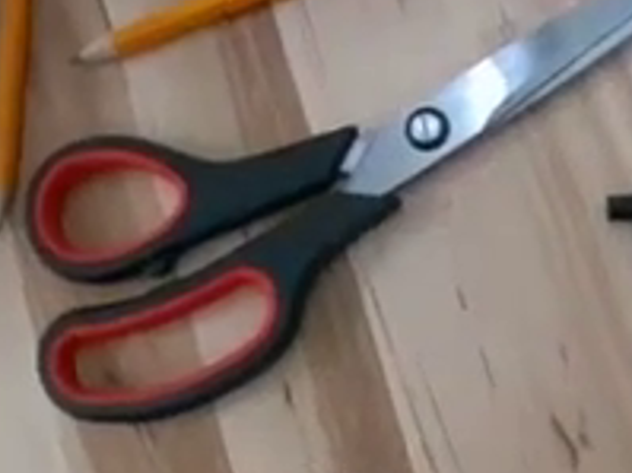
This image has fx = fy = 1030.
<question>What's the camera's distance to the spot at pixel (14, 458)?</question>
<answer>26.6 centimeters</answer>
<question>What's the camera's distance to the scissors at (312, 195)?</question>
<answer>26.0 centimeters</answer>
<question>What's the camera's distance to the spot at pixel (477, 169)?</question>
<answer>25.5 centimeters</answer>
<question>What's the camera's distance to the spot at pixel (100, 141)?</question>
<answer>27.2 centimeters</answer>
<question>What's the camera's distance to the spot at pixel (233, 373)?</question>
<answer>25.2 centimeters</answer>
<question>What's the camera's distance to the spot at pixel (284, 385)?</question>
<answer>25.5 centimeters</answer>
